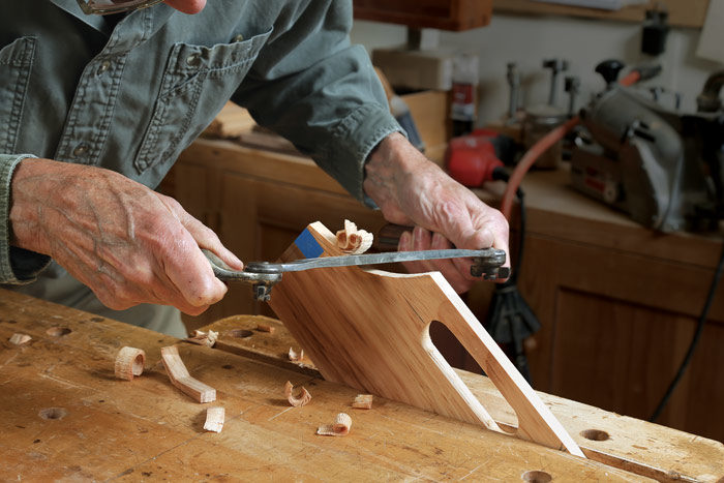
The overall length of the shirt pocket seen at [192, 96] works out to 19 cm.
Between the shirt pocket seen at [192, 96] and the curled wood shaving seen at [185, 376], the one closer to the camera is the curled wood shaving.
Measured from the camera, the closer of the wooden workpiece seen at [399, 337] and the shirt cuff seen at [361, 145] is the wooden workpiece.
